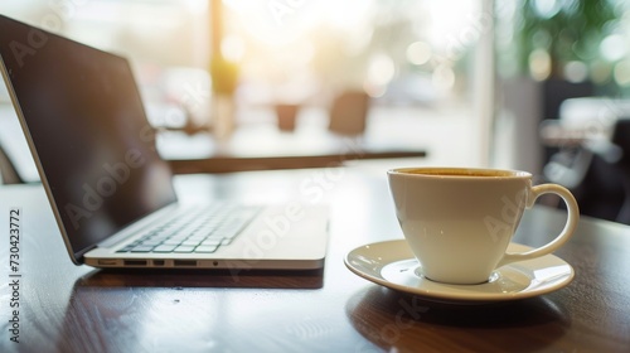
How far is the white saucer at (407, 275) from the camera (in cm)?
42.1
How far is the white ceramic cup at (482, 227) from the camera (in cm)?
40.1
